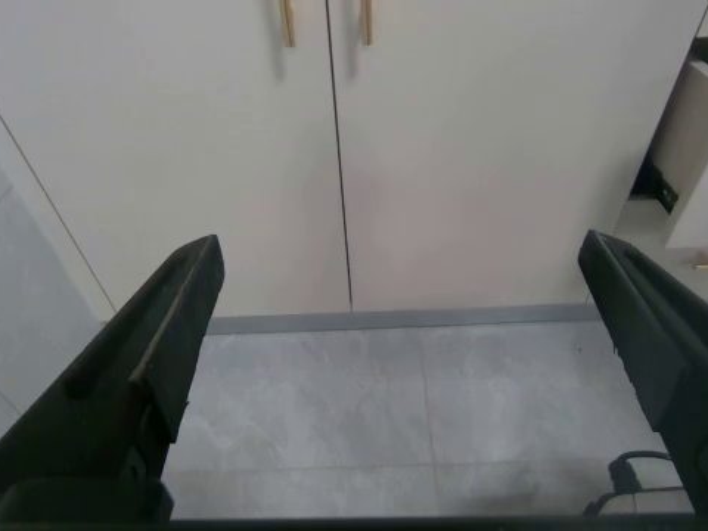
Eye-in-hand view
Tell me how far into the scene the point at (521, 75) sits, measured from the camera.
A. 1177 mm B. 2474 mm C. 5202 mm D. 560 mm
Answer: D. 560 mm
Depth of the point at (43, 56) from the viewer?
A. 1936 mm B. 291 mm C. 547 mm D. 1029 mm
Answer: C. 547 mm
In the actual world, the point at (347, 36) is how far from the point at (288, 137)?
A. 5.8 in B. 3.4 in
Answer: A. 5.8 in
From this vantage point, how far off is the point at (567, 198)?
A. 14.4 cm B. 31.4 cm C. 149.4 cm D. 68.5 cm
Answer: D. 68.5 cm
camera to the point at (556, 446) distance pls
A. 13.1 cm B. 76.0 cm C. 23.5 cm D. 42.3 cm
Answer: B. 76.0 cm
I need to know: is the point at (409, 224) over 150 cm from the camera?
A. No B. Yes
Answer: A. No
